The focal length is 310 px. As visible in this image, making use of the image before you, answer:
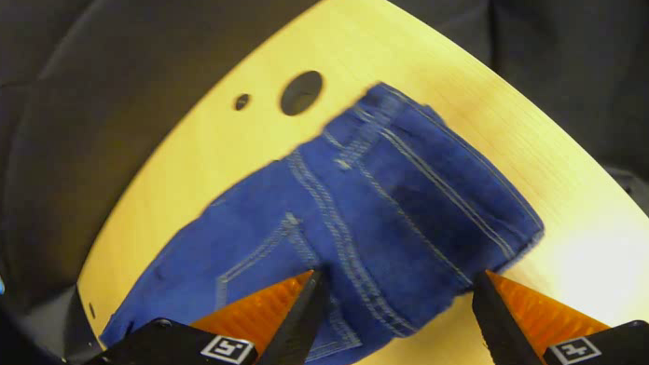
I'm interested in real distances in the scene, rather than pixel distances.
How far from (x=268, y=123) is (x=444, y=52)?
0.194 m

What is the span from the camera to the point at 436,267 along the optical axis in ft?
0.572

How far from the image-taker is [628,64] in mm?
224

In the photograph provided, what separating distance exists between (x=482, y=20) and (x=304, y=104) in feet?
1.205

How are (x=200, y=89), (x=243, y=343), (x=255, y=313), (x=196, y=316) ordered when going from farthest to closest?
(x=200, y=89) → (x=196, y=316) → (x=255, y=313) → (x=243, y=343)

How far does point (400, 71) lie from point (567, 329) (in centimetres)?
25.4

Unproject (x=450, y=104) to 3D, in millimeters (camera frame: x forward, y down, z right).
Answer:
(210, -69, 98)

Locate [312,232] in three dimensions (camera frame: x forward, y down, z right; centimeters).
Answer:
(22.7, 4.3, -1.0)

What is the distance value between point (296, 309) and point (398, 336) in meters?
0.101

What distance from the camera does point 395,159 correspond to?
0.209 metres

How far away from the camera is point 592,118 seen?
33.1cm

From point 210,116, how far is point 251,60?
10.1cm

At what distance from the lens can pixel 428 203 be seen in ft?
0.620

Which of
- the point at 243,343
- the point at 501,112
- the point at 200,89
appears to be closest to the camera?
the point at 243,343

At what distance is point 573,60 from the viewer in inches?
11.91

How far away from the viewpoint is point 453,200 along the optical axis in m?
0.179

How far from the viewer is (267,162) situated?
0.294 metres

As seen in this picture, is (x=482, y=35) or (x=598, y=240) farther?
(x=482, y=35)

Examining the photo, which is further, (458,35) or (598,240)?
(458,35)

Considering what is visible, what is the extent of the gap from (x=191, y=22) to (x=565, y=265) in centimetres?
44.4

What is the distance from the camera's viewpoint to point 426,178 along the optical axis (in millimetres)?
193

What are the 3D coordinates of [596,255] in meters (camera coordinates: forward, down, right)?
(0.128, 0.062, 0.169)
